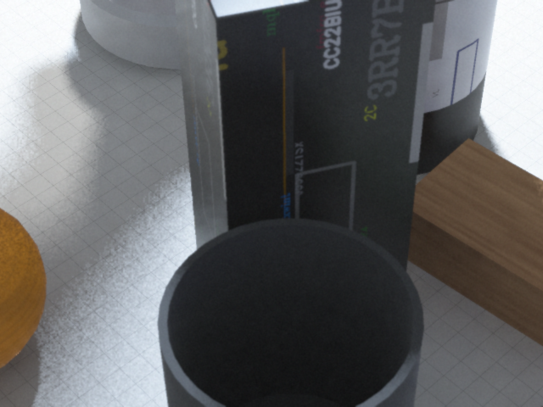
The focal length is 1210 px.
Say the depth of the block at pixel x=529, y=253. Answer in a sentence.
The block at pixel x=529, y=253 appears at a camera distance of 0.494 metres.

I'm checking: the surface at x=37, y=214 further than 0.3 metres from the camera? Answer yes or no.
yes

Quick one: depth of the surface at x=311, y=156? Answer in a sentence.
Along the camera's viewing axis, the surface at x=311, y=156 is 0.401 metres out.

Judging from the image, how far is the surface at x=172, y=261 from the block at pixel x=529, y=253? Answer in a sentence.
The actual distance between the surface at x=172, y=261 and the block at pixel x=529, y=253 is close to 0.156 metres.

Which is the more distant of the surface at x=366, y=87 and the surface at x=433, y=343? Answer in a sentence.
Given the surface at x=366, y=87 and the surface at x=433, y=343, the farther one from the lens is the surface at x=433, y=343.

Is it the surface at x=172, y=261 or the surface at x=364, y=45 that's closer to the camera? Answer in a sentence.
The surface at x=172, y=261 and the surface at x=364, y=45 differ in depth, and the closer of them is the surface at x=364, y=45.

